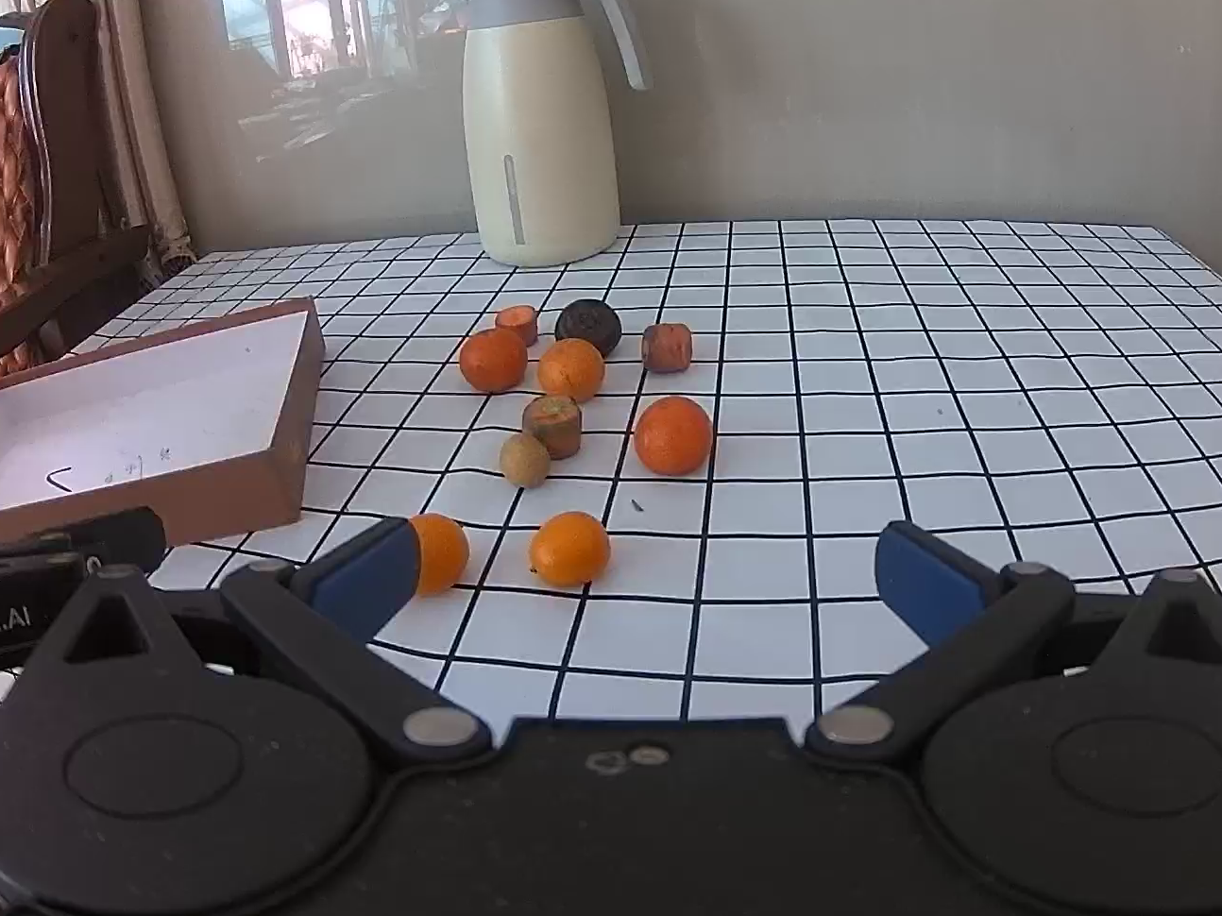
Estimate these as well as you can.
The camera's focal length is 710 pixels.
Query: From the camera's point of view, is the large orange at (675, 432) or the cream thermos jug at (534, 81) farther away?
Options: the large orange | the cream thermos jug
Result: the cream thermos jug
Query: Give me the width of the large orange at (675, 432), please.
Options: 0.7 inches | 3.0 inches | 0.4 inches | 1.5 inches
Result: 1.5 inches
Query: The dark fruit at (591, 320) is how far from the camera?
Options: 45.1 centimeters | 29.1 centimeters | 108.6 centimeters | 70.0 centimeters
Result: 45.1 centimeters
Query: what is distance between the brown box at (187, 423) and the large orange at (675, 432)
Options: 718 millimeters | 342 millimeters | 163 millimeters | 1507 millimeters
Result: 342 millimeters
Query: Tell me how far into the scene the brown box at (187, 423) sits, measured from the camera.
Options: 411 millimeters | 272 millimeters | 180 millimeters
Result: 411 millimeters
